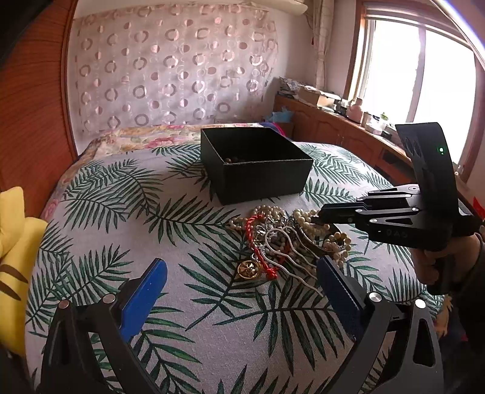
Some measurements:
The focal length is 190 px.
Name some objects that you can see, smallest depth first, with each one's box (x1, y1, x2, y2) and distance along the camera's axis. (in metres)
red braided bracelet: [246, 214, 277, 280]; 0.151 m
round gold pendant: [237, 260, 262, 280]; 0.159 m
black open box: [201, 127, 313, 205]; 0.195 m
wooden cabinet: [340, 126, 382, 167]; 1.120 m
pink vase: [346, 98, 363, 124]; 1.324 m
wooden cabinet: [316, 119, 343, 145]; 1.423 m
cardboard box: [298, 86, 340, 107]; 1.476 m
wooden cabinet: [292, 110, 317, 142]; 1.718 m
blue plastic bag: [265, 107, 294, 123]; 1.769 m

